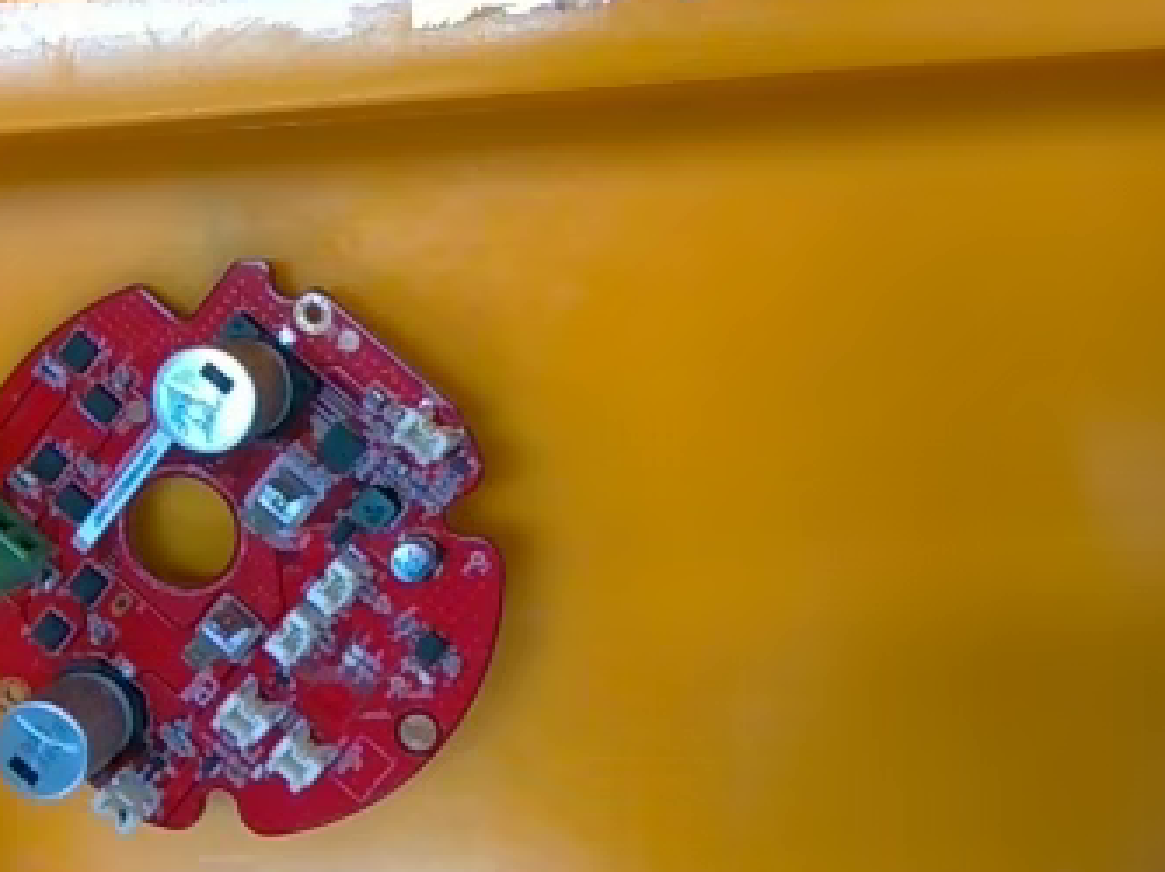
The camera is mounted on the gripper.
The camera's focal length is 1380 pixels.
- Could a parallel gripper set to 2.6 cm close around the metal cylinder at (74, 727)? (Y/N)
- Y
